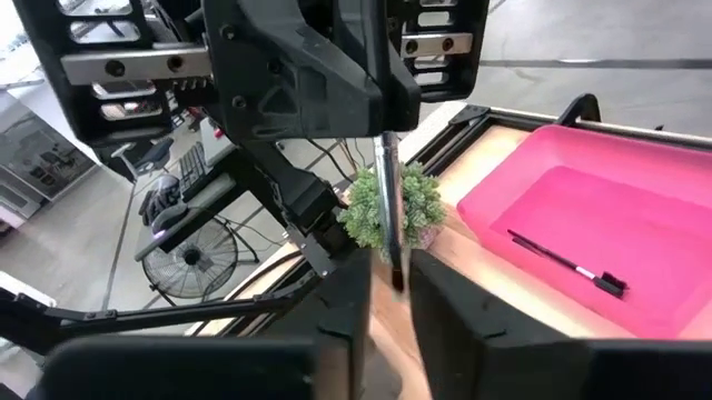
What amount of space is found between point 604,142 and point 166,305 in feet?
9.422

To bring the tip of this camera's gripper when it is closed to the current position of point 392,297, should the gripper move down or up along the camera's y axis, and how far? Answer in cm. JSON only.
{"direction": "down", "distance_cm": 11.9}

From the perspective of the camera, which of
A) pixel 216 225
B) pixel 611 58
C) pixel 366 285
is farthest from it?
pixel 216 225

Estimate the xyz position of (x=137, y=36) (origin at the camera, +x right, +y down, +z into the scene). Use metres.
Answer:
(-0.084, -0.064, 0.138)

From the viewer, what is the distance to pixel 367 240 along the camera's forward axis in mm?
499

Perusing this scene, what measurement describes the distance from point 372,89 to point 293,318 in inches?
2.37

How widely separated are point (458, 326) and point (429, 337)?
0.065ft

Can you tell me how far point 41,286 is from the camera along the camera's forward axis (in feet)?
12.562

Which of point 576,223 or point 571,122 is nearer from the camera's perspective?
point 576,223

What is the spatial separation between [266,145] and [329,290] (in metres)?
0.492

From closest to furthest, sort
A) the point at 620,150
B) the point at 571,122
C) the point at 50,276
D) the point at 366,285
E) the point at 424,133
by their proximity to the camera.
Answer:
the point at 366,285 → the point at 620,150 → the point at 571,122 → the point at 424,133 → the point at 50,276

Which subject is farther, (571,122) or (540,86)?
(540,86)

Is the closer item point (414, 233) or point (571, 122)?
point (414, 233)

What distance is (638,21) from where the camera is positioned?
2.169 metres

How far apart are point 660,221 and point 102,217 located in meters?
5.336

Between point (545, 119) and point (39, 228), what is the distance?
6.677 m

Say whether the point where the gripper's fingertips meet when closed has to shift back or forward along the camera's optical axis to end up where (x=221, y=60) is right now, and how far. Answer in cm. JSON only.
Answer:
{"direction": "forward", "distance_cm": 2.1}

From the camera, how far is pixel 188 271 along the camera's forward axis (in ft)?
7.517

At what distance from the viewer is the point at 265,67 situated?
0.136 metres

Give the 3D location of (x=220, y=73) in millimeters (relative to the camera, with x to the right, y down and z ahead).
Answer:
(-50, -47, 132)

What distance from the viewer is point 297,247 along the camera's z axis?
2.432ft

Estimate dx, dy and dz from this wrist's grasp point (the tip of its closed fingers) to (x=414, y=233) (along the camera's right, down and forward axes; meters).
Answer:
(0.066, 0.023, 0.379)

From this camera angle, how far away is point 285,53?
0.117 metres

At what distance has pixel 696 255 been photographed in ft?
1.187

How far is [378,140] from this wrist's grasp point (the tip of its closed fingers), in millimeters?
37

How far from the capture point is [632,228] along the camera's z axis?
16.28 inches

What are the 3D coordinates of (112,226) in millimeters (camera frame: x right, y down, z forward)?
(-2775, 266, 4096)
